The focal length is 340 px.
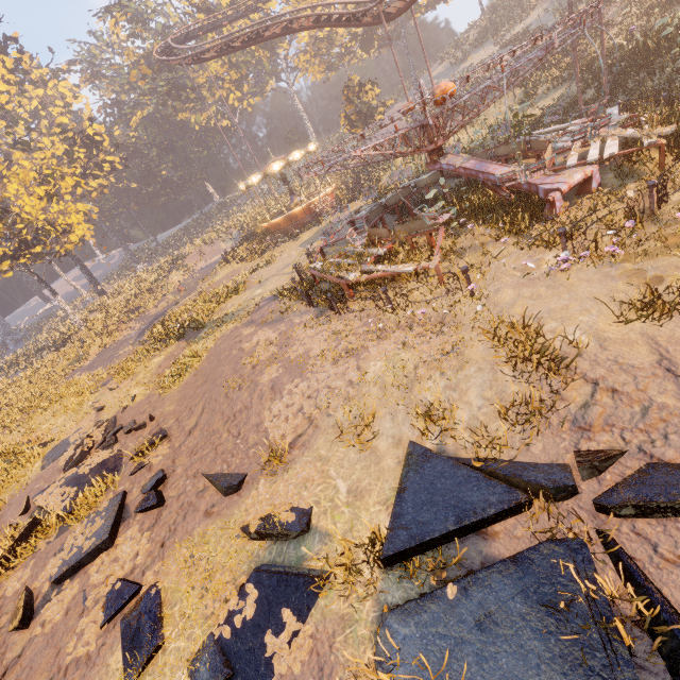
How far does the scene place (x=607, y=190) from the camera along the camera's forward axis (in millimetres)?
8883

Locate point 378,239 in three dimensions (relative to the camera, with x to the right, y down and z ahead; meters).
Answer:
(1.43, -3.70, 12.54)

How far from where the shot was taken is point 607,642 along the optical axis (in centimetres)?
282

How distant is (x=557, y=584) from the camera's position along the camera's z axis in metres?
3.20

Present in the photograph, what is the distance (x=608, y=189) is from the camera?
8984mm

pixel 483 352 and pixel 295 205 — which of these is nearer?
pixel 483 352

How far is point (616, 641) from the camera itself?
2.80 metres

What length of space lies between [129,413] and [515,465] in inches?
509

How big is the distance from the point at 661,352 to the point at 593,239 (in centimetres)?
331

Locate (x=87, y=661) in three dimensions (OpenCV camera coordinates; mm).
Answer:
(-3807, 4848, 5129)

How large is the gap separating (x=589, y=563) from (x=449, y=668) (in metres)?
1.65

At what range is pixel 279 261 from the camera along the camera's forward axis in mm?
21125

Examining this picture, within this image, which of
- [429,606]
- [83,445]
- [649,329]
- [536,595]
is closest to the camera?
[536,595]

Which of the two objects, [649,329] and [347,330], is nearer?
[649,329]

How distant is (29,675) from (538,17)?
60.0 metres

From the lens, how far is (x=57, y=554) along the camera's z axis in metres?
7.57

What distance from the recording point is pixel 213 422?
30.1ft

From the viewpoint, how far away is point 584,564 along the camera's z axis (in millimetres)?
3189

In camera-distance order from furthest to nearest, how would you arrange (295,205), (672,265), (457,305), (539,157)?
(295,205), (539,157), (457,305), (672,265)

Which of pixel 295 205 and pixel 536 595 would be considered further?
pixel 295 205

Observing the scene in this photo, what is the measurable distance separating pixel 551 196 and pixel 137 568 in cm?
1244

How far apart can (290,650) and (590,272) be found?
7.88 metres

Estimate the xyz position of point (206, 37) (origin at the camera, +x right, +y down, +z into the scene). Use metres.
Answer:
(-19.28, -43.70, 49.16)
